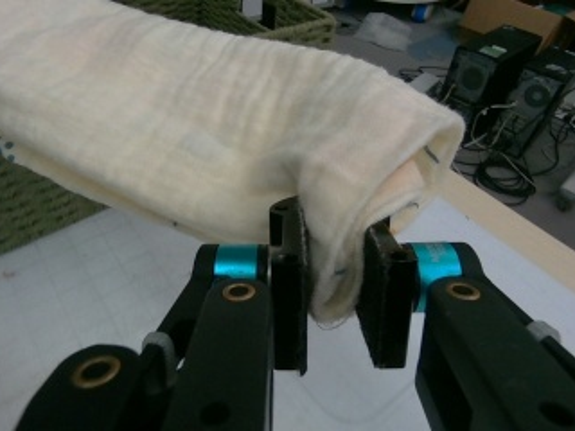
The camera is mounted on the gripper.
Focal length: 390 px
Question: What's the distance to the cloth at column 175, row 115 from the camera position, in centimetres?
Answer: 13.7 cm.

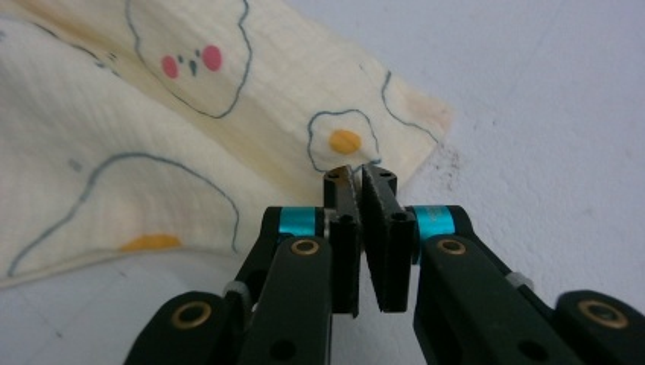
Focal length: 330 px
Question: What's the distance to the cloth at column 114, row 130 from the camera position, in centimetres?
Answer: 11.7 cm.

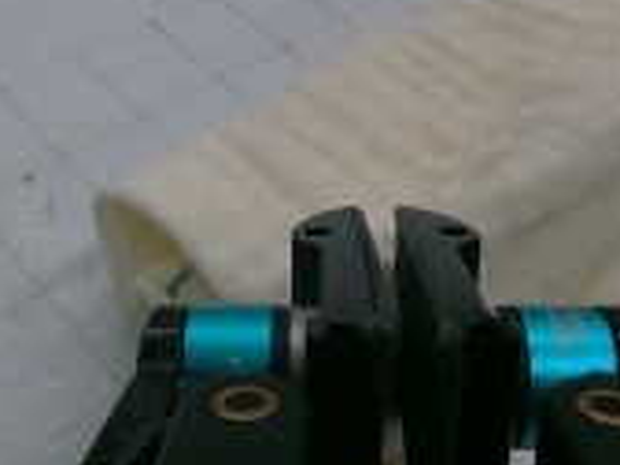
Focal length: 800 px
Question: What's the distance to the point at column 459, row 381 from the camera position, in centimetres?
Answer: 7.6 cm.

